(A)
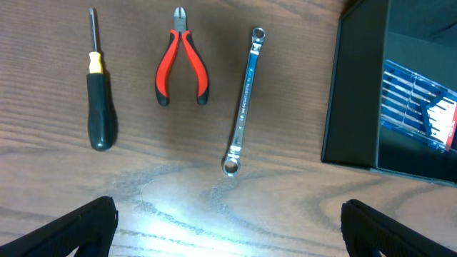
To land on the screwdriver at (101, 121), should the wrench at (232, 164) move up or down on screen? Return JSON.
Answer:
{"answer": "up"}
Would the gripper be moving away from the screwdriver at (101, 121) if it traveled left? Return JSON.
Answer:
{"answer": false}
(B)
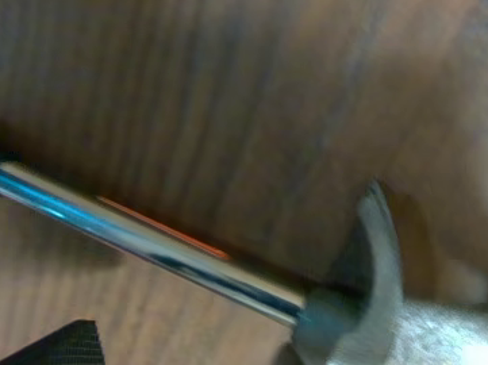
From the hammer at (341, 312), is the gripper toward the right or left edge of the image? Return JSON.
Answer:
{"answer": "left"}
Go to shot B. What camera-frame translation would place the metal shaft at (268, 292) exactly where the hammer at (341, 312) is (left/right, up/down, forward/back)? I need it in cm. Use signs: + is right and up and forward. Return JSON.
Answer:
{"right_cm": 1.6, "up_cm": -0.3, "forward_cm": -0.6}
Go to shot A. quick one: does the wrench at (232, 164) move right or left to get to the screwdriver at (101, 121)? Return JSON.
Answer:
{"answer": "left"}
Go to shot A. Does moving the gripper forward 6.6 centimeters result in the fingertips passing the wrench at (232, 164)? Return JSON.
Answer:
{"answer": false}
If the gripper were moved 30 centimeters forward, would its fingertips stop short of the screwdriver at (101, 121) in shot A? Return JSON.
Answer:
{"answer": false}
